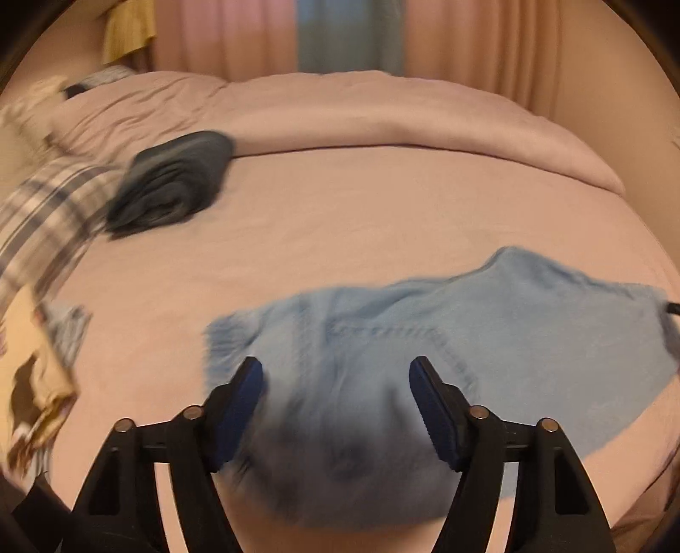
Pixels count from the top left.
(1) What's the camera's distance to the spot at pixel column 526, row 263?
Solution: 0.213m.
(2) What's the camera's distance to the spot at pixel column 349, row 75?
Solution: 0.770m.
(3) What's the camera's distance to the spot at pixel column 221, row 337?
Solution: 0.151m.
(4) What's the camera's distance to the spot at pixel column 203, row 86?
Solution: 0.651m.
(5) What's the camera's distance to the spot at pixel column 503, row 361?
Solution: 0.166m.
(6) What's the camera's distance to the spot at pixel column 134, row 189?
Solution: 0.267m.
